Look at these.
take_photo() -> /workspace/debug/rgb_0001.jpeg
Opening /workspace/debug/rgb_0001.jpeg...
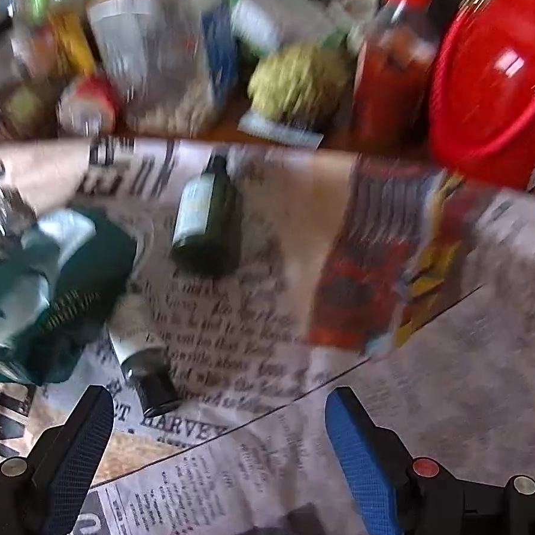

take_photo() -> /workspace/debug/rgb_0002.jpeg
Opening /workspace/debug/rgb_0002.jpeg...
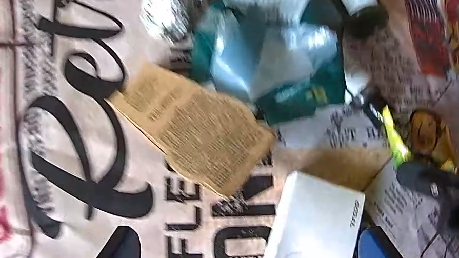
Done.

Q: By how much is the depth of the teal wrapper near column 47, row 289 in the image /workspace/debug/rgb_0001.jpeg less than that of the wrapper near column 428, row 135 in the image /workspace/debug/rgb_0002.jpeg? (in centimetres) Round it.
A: 3 centimeters
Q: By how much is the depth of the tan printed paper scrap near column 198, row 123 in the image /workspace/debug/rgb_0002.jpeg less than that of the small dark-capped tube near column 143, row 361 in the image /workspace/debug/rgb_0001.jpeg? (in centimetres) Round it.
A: 3 centimeters
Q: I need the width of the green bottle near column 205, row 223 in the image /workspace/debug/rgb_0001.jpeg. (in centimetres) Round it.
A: roughly 4 centimeters
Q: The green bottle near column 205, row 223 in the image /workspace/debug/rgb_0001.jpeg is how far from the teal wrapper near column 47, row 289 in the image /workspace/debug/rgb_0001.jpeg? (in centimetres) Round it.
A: roughly 9 centimeters
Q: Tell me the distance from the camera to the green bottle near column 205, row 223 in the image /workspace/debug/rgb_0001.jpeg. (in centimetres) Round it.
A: roughly 20 centimeters
